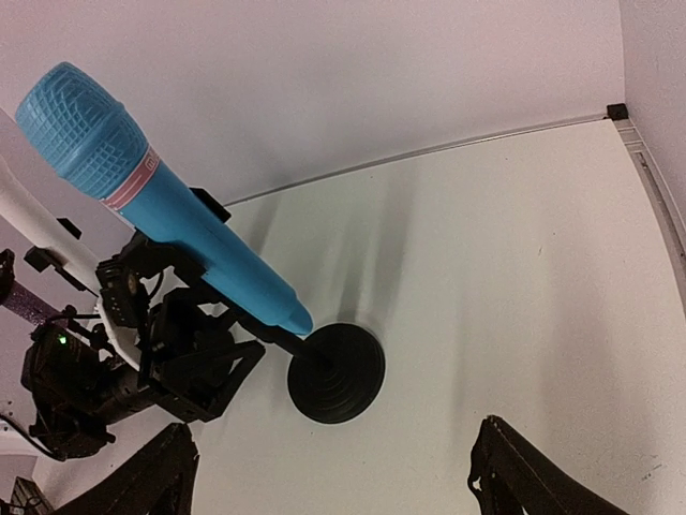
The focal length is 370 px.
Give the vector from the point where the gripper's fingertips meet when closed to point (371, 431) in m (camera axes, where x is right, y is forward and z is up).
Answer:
(0.035, 0.228, -0.112)

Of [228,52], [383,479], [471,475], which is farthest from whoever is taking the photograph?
[228,52]

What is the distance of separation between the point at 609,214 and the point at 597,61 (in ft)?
0.717

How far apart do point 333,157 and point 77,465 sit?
0.747 metres

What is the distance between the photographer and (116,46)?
0.464 metres

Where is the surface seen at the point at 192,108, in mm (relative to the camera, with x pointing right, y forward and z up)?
(-244, 563, 254)

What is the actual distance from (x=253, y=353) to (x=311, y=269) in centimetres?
22.9

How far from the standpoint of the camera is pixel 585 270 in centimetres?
30.0

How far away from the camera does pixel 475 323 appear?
13.13 inches

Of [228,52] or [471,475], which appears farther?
[228,52]

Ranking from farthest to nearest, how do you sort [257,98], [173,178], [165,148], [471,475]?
[165,148] > [257,98] > [471,475] > [173,178]

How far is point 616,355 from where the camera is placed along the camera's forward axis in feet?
0.796

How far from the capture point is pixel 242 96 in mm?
529

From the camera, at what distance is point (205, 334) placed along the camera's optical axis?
314mm

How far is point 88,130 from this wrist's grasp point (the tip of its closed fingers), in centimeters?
15.1

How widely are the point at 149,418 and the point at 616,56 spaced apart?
83.8cm

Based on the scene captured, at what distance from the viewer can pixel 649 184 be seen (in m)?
0.306

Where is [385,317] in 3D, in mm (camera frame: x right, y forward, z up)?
(54, 391, -63)

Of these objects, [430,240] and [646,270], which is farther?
[430,240]

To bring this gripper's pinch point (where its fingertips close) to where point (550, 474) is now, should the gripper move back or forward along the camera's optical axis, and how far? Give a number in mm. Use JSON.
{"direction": "back", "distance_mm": 33}

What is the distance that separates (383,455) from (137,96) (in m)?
0.662

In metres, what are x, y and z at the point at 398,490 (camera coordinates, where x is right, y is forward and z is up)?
(0.055, 0.274, -0.202)

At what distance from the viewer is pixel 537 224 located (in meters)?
0.356

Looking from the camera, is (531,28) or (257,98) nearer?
(531,28)

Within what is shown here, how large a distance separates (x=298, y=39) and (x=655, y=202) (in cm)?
48.0

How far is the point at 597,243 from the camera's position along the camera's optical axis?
12.09 inches

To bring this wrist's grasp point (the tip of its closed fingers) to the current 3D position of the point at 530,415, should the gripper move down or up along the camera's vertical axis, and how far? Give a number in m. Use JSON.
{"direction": "down", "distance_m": 0.079}
